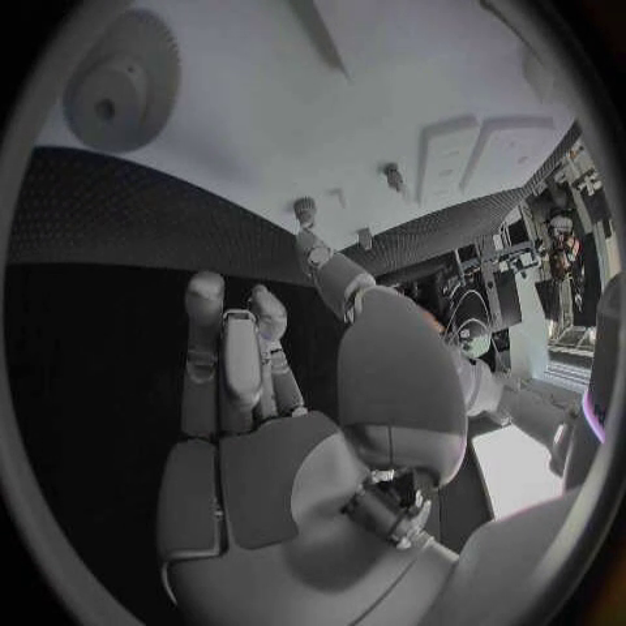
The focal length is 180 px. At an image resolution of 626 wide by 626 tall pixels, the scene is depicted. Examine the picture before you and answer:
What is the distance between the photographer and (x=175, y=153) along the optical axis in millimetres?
75

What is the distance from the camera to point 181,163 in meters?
0.084

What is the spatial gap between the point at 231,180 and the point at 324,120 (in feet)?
0.254

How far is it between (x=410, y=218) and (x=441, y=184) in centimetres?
8.7

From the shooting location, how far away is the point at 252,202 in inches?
5.85

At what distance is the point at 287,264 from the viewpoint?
335 millimetres

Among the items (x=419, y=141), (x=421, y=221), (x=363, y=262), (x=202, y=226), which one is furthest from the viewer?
(x=363, y=262)

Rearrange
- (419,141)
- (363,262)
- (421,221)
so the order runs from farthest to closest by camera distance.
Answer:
(363,262)
(421,221)
(419,141)

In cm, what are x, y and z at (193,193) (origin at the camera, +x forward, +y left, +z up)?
(11.4, 9.4, 7.8)

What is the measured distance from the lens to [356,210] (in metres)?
0.201

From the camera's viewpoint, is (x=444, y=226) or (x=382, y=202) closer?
(x=382, y=202)

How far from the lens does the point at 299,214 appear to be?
161 millimetres

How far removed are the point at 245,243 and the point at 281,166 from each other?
0.393ft

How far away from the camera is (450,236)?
36.5cm

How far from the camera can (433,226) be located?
0.292 metres

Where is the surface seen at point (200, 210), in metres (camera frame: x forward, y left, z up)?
(0.135, 0.100, 0.075)

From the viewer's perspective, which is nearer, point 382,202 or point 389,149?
point 389,149

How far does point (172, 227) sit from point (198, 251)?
0.190 ft

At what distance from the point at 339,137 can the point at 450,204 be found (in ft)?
0.753

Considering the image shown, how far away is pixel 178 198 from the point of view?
111mm

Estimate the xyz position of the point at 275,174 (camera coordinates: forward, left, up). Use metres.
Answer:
(0.124, 0.026, 0.089)

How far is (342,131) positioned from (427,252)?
1.736ft

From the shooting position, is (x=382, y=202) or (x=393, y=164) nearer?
(x=393, y=164)
